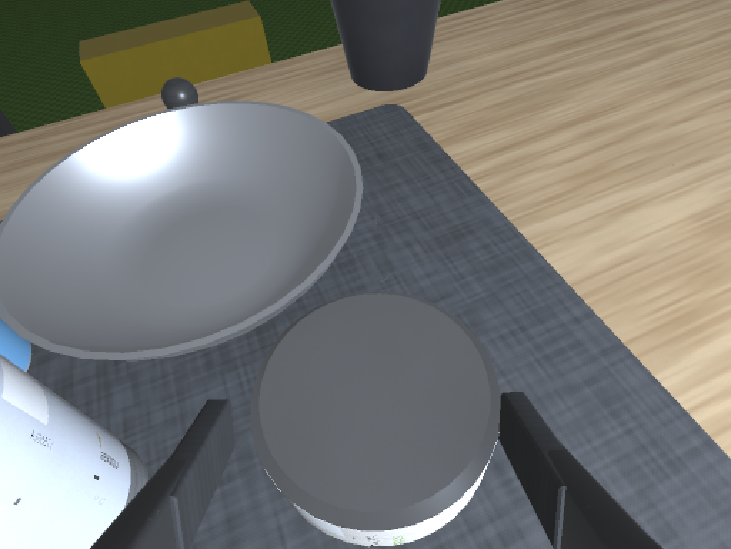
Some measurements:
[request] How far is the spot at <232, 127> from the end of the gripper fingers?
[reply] 20.2 cm
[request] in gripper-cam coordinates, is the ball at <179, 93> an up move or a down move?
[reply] Up
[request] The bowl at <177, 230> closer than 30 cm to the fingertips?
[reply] Yes
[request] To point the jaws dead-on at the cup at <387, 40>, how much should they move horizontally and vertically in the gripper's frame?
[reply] 1.7 cm right, 15.3 cm up
